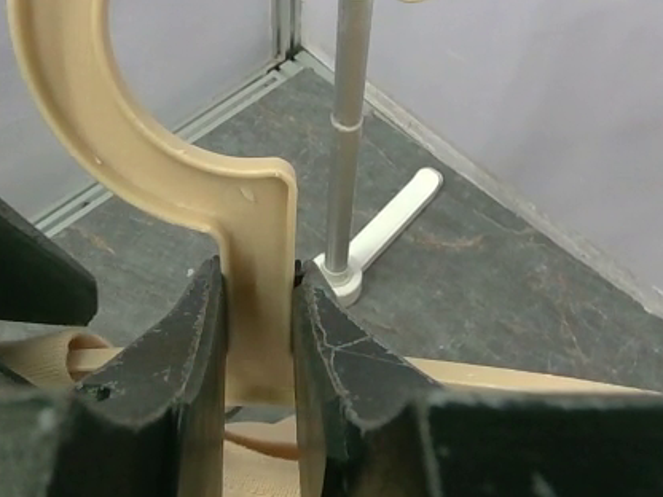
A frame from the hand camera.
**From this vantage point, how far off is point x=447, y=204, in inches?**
~29.5 inches

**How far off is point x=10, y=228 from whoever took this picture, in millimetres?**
~134 millimetres

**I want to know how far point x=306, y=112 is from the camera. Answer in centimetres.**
~81.7 centimetres

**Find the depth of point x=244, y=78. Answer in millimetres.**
~876 millimetres

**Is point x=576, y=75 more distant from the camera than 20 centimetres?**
yep

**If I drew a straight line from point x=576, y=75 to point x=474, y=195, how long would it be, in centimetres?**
~20.1 centimetres

